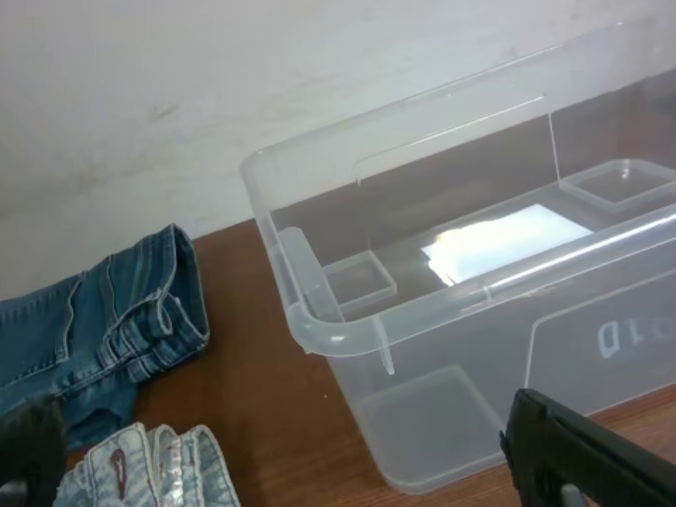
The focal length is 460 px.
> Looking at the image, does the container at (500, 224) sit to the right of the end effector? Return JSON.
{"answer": true}
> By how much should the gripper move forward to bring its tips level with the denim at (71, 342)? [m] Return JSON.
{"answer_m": 0.259}
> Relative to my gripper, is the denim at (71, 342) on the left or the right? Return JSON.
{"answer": "left"}
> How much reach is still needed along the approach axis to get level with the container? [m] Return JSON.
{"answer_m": 0.335}
